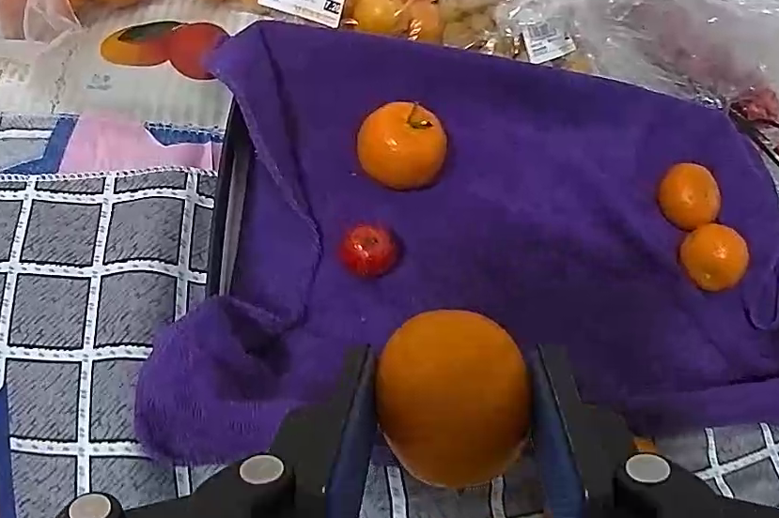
If I add a logo on one half, which half makes it overlap the part of the purple towel located at (537, 236), left or right?
Answer:
right
Suppose two grippers wait at opposite side edges of the image. Which one, left or right, has the shorter reach to the dark tray located at (223, 208)?
Answer:
left
Suppose a fan blew on the dark tray located at (223, 208) from the side that faces away from the centre of the picture. Which way would it get pushed, left or right?
Answer:
right
